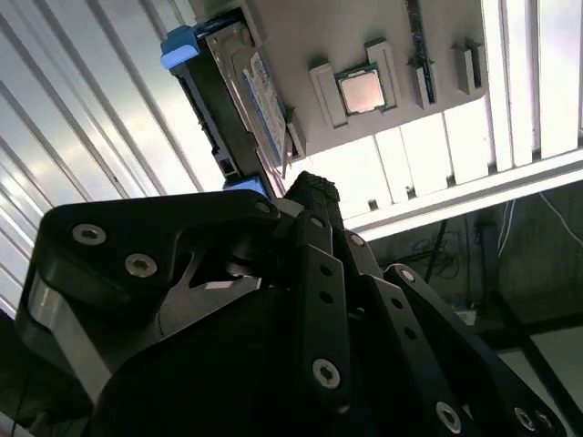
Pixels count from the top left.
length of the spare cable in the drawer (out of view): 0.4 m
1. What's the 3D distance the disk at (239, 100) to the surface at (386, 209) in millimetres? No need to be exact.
245 mm
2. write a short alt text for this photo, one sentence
a black robot gripper near a grey tray that holds a few computer parts.
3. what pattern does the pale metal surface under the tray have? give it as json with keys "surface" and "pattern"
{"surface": "pale metal", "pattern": "parallel stripes"}
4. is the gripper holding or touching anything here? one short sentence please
it doesn't look like it's holding anything, though the fingers block part of the view.
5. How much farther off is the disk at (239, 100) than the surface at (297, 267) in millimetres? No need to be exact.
82 mm
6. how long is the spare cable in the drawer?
0.4 m
